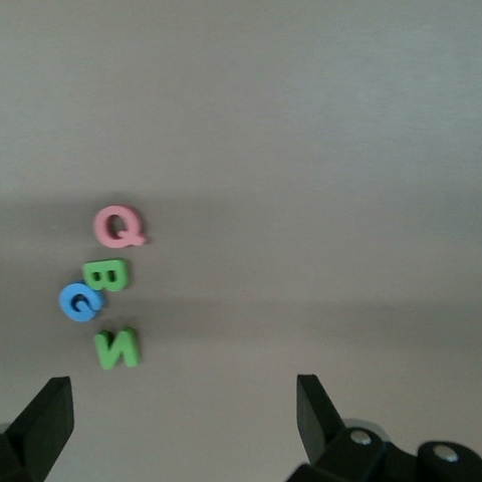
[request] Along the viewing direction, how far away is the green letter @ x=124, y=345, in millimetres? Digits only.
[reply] 302
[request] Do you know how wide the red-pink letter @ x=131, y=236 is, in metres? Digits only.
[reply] 0.04
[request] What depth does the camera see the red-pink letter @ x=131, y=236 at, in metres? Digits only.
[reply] 0.28
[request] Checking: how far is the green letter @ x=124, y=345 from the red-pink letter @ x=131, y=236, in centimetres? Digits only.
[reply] 9
